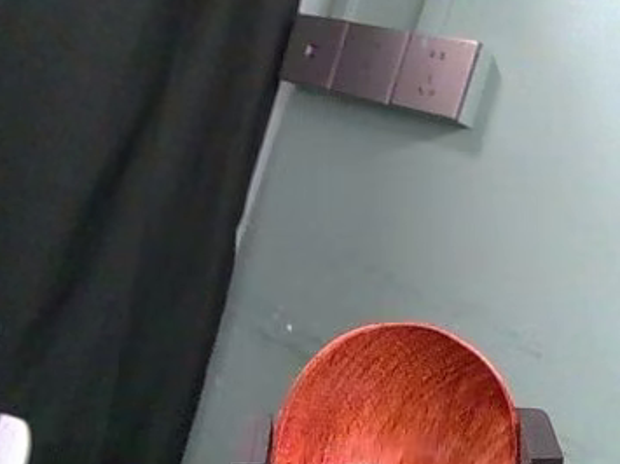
In camera coordinates, the surface at 516,299 has a depth of 691mm.
Between the surface at 264,341 and the surface at 596,442, the one more in the foreground is the surface at 596,442.
The distance from the surface at 283,365 to the surface at 596,442 is 379mm.
The surface at 283,365 lies at roughly 868mm from the camera.
The distance from the camera to the surface at 423,77 comes out to 730mm.
The distance from the camera to the surface at 133,112 comes out to 820mm.
The distance from the surface at 264,341 to the surface at 323,285 is 116mm.
